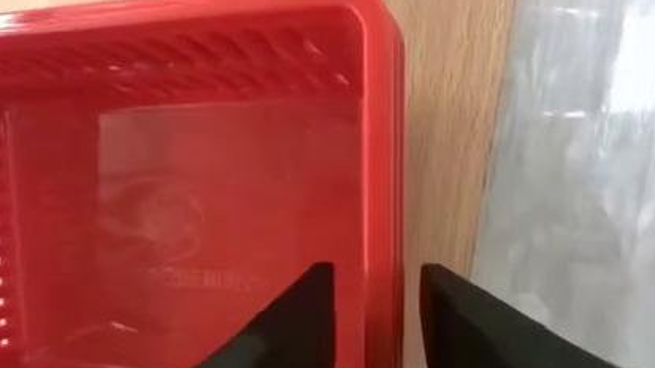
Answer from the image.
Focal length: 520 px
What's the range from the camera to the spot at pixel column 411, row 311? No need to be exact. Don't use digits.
seventeen centimetres

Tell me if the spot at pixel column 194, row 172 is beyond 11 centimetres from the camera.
yes

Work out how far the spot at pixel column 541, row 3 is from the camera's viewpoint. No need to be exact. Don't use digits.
nineteen centimetres

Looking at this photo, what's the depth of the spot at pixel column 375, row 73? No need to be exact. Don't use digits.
nine centimetres

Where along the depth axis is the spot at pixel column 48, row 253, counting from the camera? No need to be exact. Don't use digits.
twenty centimetres

